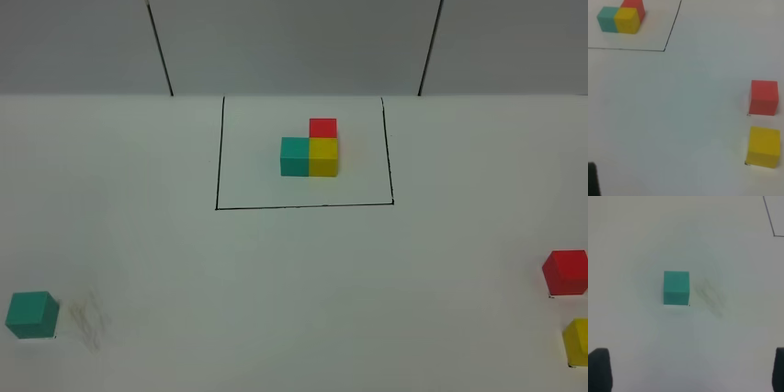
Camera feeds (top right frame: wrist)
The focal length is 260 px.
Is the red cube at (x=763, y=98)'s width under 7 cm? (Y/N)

Y.

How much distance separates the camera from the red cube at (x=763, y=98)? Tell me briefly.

Looks like 40.5 cm.

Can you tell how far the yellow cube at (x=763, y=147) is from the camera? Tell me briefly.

Approximately 35.4 cm.

